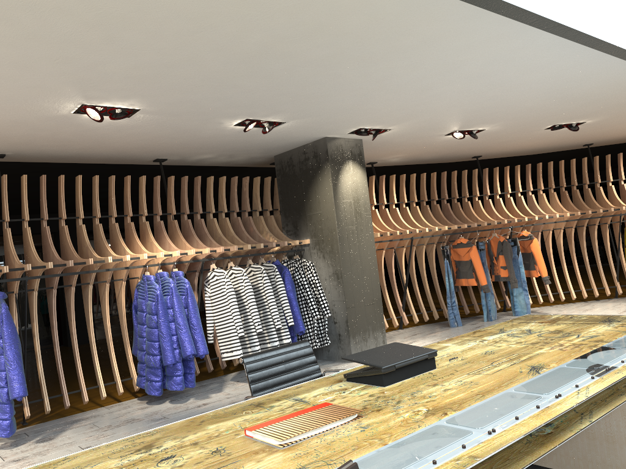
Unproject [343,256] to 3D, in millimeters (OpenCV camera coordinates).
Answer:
(379, 388, 6646)

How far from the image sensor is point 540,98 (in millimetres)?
6015

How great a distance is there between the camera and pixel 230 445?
175 cm

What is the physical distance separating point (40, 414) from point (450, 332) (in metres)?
5.35

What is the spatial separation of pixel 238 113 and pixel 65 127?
1.60 m

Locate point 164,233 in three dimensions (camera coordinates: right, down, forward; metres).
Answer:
(-1.77, 0.10, 6.48)

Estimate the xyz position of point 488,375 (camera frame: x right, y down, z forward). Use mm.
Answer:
(727, 626, 2251)

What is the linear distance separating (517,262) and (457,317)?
4.59ft

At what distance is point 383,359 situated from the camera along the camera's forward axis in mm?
2358

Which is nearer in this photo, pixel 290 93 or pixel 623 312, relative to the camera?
pixel 290 93

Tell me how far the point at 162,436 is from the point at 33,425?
4.19m

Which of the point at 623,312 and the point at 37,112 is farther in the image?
the point at 623,312

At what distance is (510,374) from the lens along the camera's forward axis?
2.23 metres

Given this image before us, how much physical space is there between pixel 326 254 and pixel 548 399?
197 inches

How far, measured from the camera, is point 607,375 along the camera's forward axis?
2.05 m

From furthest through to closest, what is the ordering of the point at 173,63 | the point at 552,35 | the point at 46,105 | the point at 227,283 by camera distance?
1. the point at 227,283
2. the point at 46,105
3. the point at 552,35
4. the point at 173,63

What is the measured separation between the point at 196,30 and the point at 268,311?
3.70m

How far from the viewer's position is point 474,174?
9455 mm

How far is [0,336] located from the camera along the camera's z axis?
15.1 feet

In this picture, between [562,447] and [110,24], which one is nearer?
[562,447]

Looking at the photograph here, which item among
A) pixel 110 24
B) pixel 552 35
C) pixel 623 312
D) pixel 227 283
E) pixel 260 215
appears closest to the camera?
pixel 110 24

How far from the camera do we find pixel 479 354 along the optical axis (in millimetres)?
2679

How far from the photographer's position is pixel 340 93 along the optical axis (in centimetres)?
496
